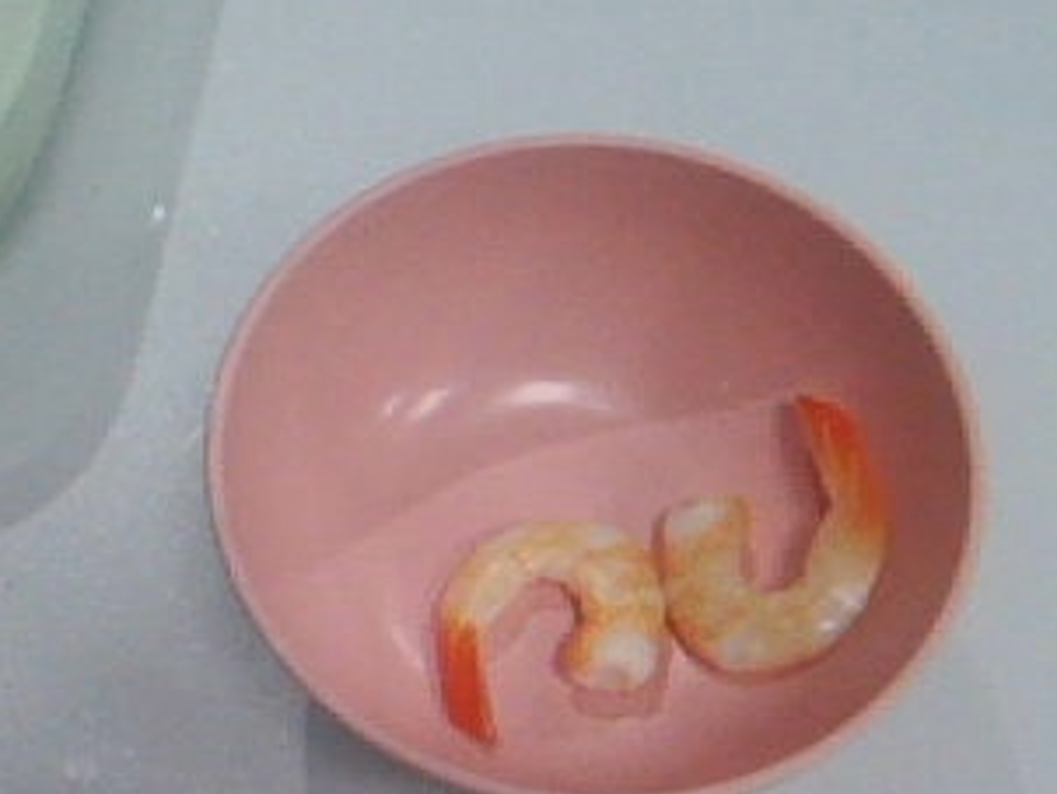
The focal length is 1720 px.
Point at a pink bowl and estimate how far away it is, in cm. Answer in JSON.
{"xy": [544, 330], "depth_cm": 36.1}
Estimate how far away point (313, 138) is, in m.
0.411
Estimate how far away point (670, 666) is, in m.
0.339
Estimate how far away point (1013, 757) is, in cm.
33.8
